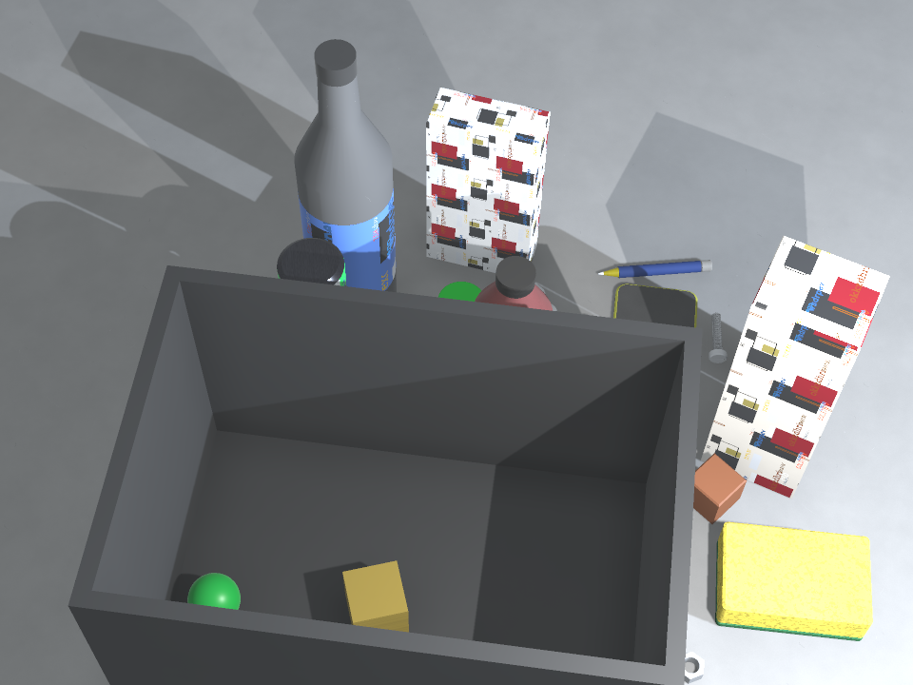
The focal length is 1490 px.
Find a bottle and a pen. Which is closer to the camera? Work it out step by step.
Bottle: pixel (347, 175), depth ≈ 112.5 cm
Pen: pixel (659, 269), depth ≈ 131.9 cm
Compare the depths: 112.5 < 131.9
Answer: bottle
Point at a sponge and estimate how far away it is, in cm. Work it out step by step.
Pixel: (793, 581)
Edges: (716, 573), (872, 589)
Apparent size = √((872 - 716)² + (589 - 573)²) = 157 px
Physical size ≈ 11.7 cm
Distance = focal length · physical size / apparent size = 1490 · 11.7 / 157 = 111.0 cm
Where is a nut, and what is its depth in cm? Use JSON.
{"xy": [698, 664], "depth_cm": 112.6}
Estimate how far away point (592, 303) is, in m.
1.31
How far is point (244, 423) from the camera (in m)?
1.22
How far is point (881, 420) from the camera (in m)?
1.25
